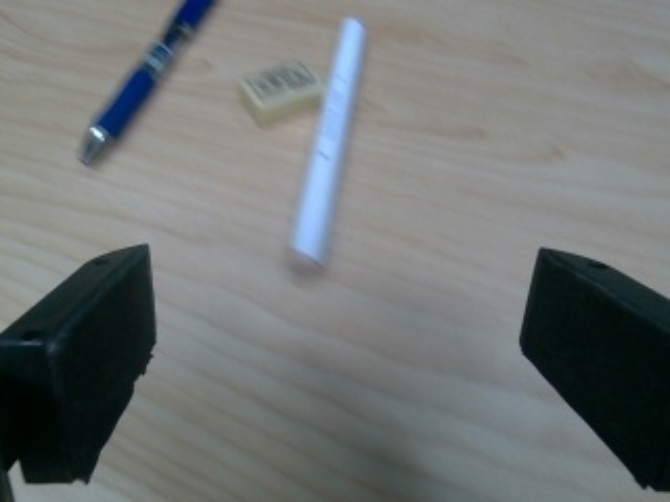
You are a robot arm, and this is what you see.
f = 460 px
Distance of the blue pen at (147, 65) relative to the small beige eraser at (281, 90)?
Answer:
6.6 cm
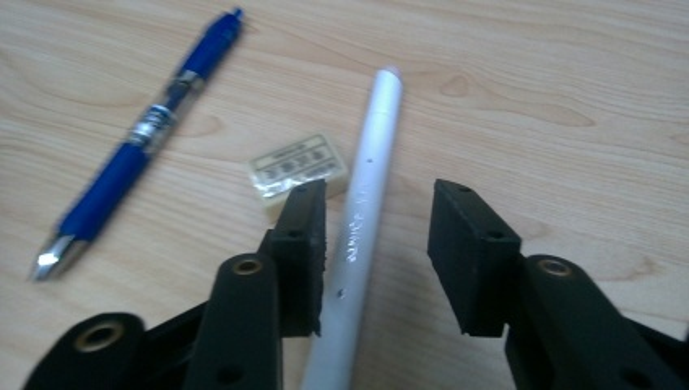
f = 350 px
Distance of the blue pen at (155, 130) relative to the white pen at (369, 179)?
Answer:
8.8 cm
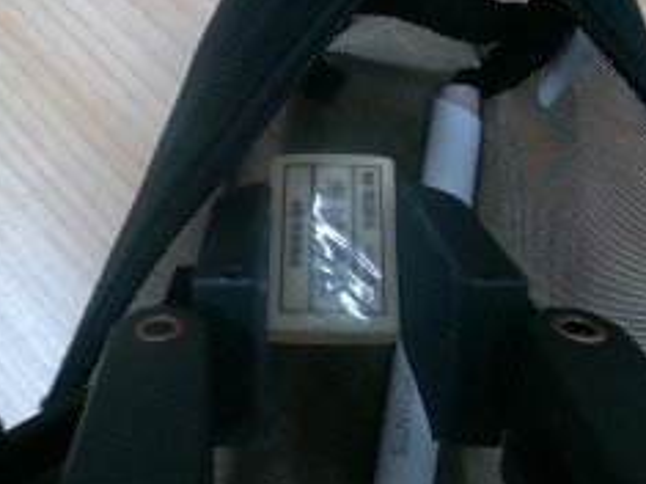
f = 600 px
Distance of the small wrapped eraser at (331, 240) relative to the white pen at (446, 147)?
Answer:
5.7 cm
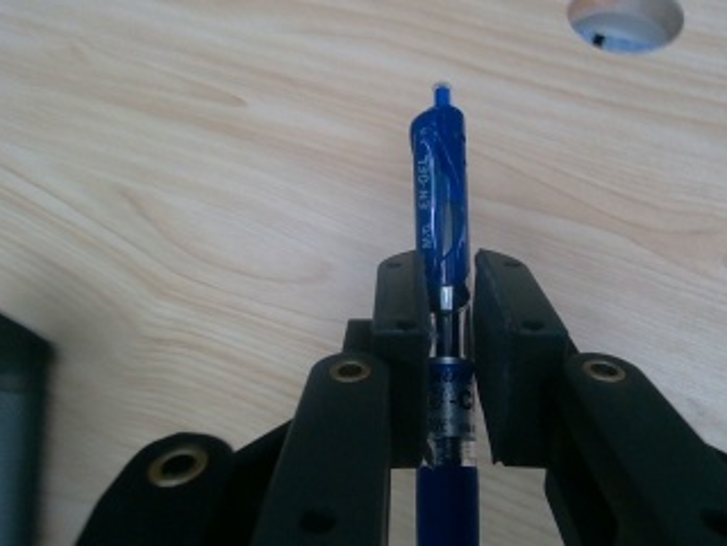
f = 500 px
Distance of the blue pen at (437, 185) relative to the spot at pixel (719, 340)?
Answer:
11.0 cm
